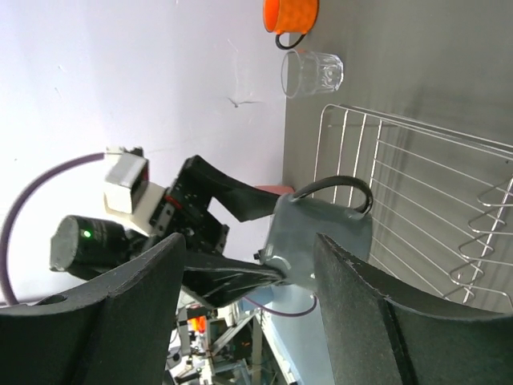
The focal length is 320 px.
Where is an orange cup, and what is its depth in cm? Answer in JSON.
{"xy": [292, 16], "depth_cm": 59.8}
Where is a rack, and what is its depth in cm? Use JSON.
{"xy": [441, 182], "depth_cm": 39.1}
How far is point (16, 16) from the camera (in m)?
0.623
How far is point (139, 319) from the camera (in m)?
0.088
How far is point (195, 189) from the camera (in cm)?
34.4
